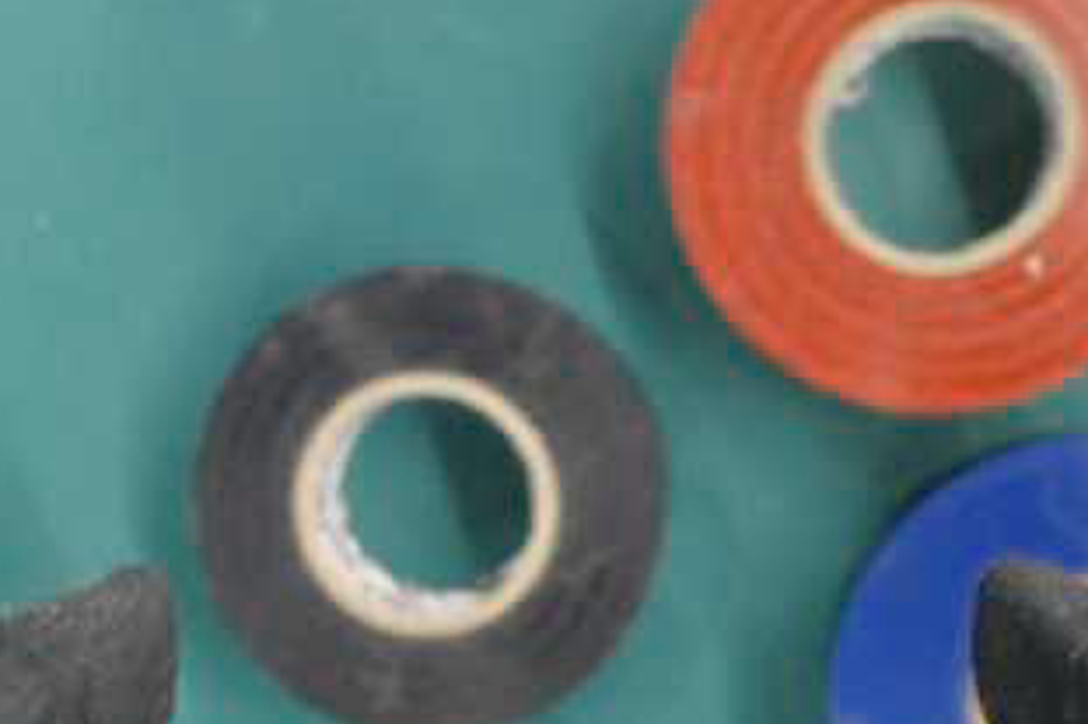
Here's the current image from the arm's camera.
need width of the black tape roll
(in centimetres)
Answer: 6.6 cm
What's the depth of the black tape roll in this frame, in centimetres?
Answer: 32.1 cm
